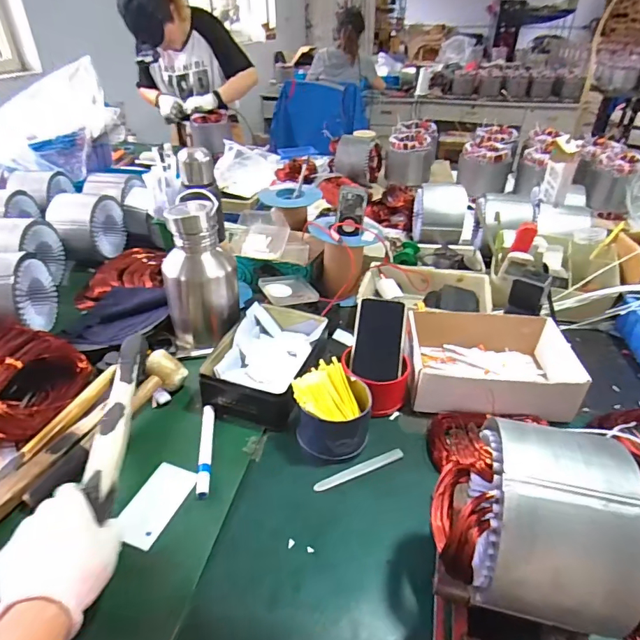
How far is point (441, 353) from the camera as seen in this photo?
791mm

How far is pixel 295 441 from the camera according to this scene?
0.614 m

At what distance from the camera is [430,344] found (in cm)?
81.0

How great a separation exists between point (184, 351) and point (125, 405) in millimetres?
194

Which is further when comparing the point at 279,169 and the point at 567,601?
the point at 279,169

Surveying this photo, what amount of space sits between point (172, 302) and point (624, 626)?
69.4 cm

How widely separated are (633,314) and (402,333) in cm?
46.2

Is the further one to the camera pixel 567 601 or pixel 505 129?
pixel 505 129

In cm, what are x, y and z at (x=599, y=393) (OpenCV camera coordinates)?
(45.7, 11.9, 72.2)

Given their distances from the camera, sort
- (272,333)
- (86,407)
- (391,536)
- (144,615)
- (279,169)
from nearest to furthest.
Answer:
1. (144,615)
2. (391,536)
3. (86,407)
4. (272,333)
5. (279,169)

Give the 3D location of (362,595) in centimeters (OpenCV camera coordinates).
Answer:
(4.4, 28.3, 45.4)

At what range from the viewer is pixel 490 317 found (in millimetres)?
779

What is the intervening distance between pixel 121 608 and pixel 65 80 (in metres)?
1.507

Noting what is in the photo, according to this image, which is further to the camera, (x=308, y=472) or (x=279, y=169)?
(x=279, y=169)

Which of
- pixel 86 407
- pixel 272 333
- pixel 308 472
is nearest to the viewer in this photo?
pixel 308 472

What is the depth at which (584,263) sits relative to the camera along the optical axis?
926mm

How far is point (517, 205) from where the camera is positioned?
43.82 inches

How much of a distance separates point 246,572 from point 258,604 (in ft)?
0.113

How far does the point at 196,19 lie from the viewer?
183.6 cm

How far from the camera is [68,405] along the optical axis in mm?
630

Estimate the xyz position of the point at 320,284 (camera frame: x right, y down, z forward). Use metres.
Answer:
(0.001, -0.080, 1.007)

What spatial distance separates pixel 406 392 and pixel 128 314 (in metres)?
0.527

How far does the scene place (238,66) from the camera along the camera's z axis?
6.363 ft
